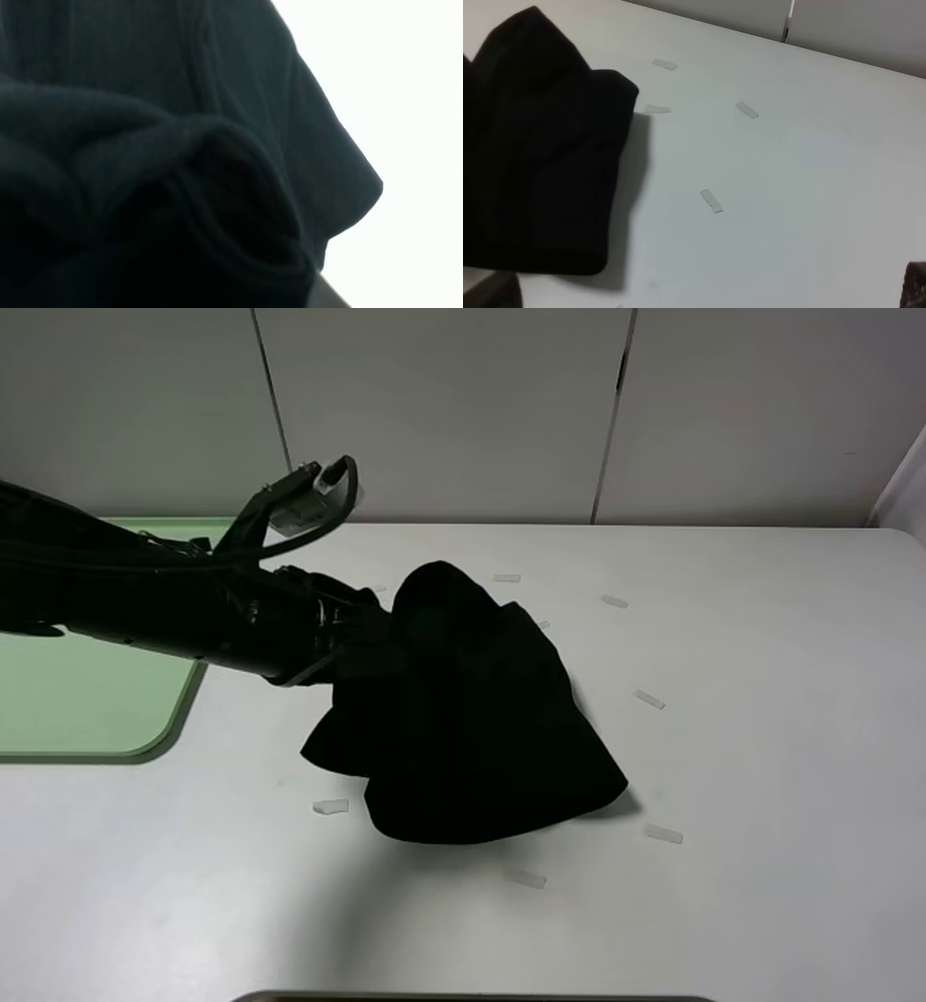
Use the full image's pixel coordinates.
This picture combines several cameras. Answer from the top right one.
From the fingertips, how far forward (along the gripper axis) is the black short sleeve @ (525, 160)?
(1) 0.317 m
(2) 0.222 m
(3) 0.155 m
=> (1) 0.317 m
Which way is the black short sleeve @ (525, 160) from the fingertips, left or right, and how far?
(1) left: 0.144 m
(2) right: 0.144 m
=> (1) left: 0.144 m
